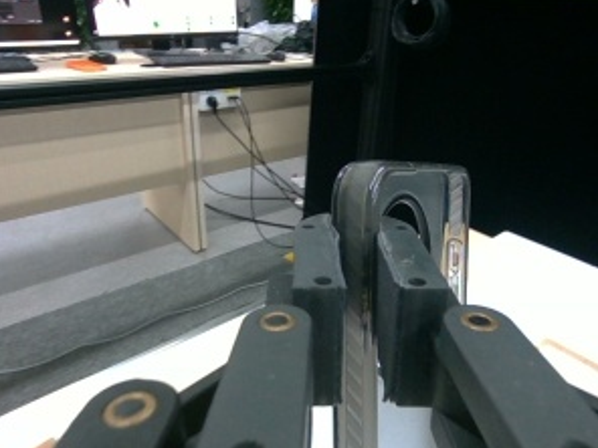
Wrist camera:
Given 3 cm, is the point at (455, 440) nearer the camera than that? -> No
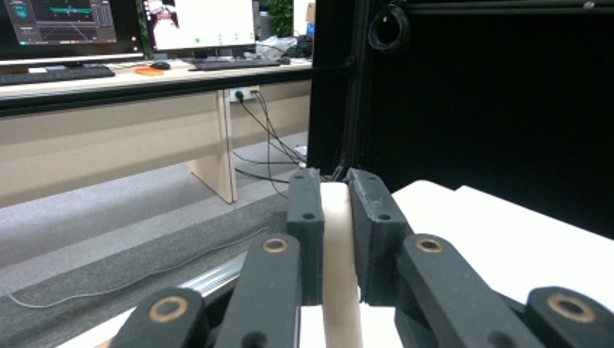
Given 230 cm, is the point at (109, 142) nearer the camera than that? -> Yes
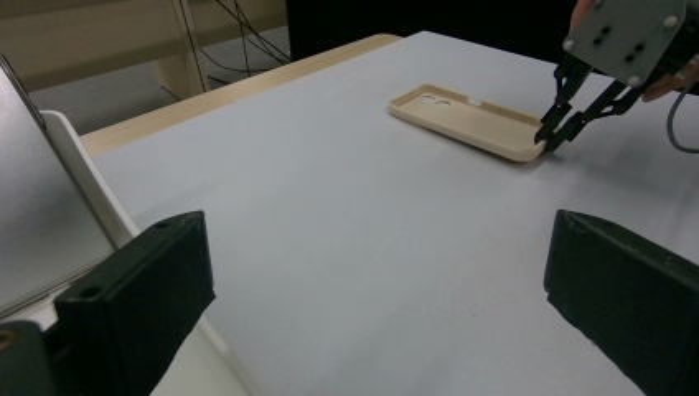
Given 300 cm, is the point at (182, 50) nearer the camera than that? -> Yes
